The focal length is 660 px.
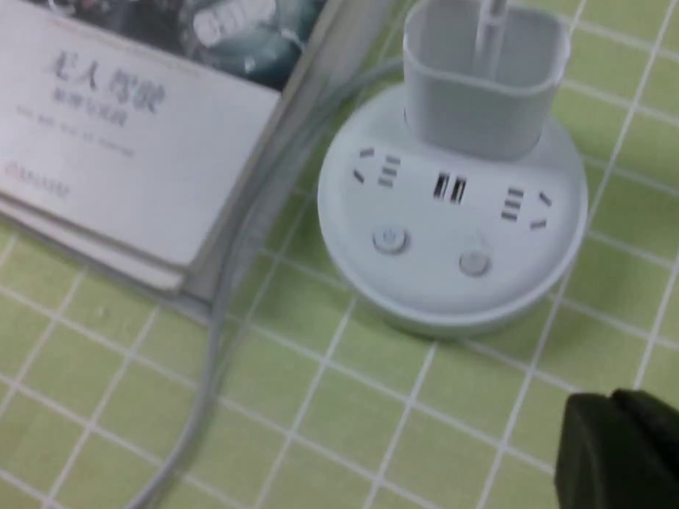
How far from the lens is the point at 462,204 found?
325 mm

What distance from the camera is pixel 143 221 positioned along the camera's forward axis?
1.082 feet

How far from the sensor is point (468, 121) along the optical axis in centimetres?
30.7

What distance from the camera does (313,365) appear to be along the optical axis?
338 mm

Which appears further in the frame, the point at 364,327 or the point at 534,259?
the point at 364,327

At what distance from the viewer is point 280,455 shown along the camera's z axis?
1.067 feet

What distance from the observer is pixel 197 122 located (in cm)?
34.7

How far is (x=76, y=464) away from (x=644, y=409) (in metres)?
0.31

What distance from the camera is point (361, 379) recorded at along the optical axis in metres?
0.33

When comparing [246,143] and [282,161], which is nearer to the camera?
[246,143]

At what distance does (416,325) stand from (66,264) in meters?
0.20

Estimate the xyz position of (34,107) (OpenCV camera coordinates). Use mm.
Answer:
(-162, -78, 363)

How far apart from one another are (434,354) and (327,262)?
75 millimetres

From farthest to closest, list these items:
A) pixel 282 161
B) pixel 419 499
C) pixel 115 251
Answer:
pixel 282 161
pixel 115 251
pixel 419 499

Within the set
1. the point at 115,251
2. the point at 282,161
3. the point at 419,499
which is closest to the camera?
the point at 419,499

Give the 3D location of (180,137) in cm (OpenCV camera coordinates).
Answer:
(-8.1, -6.0, 34.5)

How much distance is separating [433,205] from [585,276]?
8.9 cm

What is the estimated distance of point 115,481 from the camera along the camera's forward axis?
0.33m

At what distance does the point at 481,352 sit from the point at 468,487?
0.214 feet

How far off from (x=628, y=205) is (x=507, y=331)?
0.10 m

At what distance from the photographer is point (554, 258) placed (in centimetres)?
31.4

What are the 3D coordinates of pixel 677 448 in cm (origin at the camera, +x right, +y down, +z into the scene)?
(4.6, 2.7, 8.9)
